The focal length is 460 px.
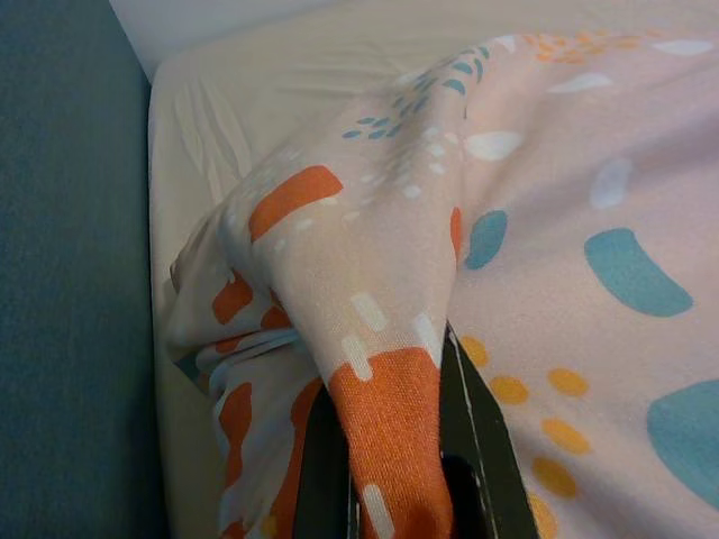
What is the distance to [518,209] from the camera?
0.397ft

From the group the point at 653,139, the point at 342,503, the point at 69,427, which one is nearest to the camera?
the point at 342,503

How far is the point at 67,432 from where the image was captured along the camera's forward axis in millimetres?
257

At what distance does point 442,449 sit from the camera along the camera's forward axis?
68 mm

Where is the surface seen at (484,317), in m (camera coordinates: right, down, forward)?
(0.028, 0.011, 0.106)

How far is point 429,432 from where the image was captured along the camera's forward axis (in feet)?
0.22

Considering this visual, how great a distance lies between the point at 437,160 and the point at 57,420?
25.8cm

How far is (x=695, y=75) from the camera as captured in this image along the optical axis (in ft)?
0.47

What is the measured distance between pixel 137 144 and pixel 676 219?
0.59 meters

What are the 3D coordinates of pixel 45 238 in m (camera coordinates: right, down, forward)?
(-0.202, -0.019, 0.290)

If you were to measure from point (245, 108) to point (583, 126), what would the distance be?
500mm

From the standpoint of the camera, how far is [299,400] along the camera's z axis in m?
0.11

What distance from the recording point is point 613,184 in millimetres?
121

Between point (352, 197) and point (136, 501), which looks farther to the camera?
point (136, 501)

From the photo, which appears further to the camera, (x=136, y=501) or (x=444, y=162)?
(x=136, y=501)

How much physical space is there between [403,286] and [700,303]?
0.07m

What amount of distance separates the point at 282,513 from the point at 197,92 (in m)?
0.63

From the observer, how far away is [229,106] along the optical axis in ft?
1.88

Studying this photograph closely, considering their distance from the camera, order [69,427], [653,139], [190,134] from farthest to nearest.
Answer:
[190,134], [69,427], [653,139]

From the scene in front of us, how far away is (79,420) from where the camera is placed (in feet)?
0.89

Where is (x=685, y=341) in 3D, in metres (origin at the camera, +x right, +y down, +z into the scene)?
(0.067, 0.015, 0.095)

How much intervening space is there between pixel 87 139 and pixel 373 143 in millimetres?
375
